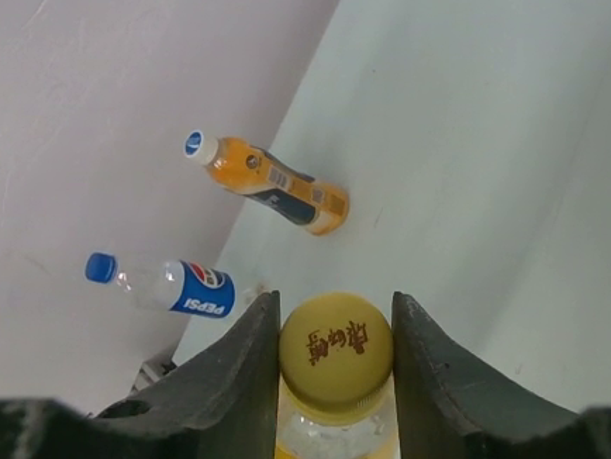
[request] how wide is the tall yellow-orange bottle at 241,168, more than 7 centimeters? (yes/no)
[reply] No
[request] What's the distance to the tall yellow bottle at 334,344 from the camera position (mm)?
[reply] Relative to the camera, the tall yellow bottle at 334,344 sits at a depth of 130 millimeters.
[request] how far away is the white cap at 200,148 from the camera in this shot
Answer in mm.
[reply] The estimated depth of the white cap at 200,148 from the camera is 533 millimeters.
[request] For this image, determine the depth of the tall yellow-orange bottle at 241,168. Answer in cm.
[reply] Relative to the camera, the tall yellow-orange bottle at 241,168 sits at a depth of 55.6 centimeters.
